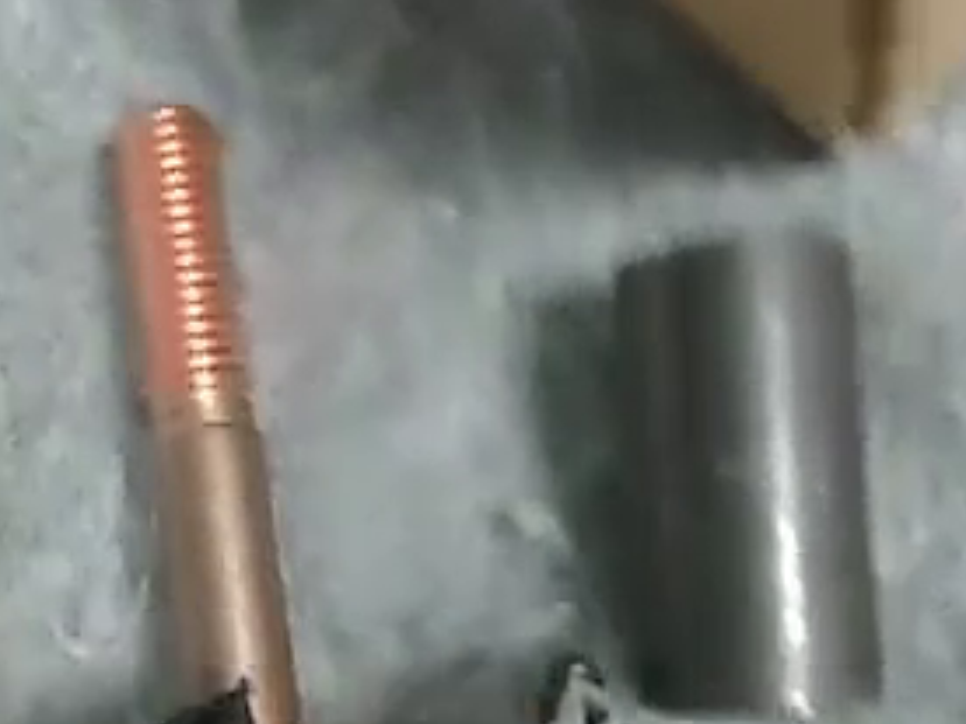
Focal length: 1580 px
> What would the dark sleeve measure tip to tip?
35 millimetres
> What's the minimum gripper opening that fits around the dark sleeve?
22 millimetres
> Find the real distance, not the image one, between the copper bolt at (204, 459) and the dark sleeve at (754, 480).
46 millimetres
